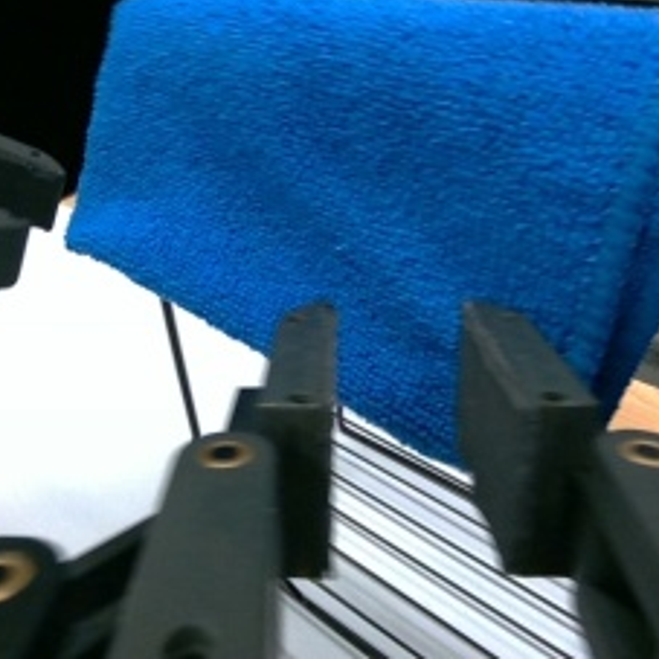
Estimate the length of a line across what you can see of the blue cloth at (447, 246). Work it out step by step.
Real size ~ 9.3 cm
Edges: (435, 453), (463, 1)
Apparent size = sqrt((463 - 435)**2 + (453 - 1)**2) = 453 px
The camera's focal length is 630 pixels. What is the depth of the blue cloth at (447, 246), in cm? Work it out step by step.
Depth = focal length * real size / apparent size = 630 * 9.3 / 453 = 12.9 cm
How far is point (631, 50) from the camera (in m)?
0.111
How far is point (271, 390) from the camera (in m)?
0.077
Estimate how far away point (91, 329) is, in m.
0.497
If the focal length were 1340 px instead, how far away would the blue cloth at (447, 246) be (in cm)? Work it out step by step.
Depth = focal length * real size / apparent size = 1340 * 9.3 / 453 = 27.5 cm
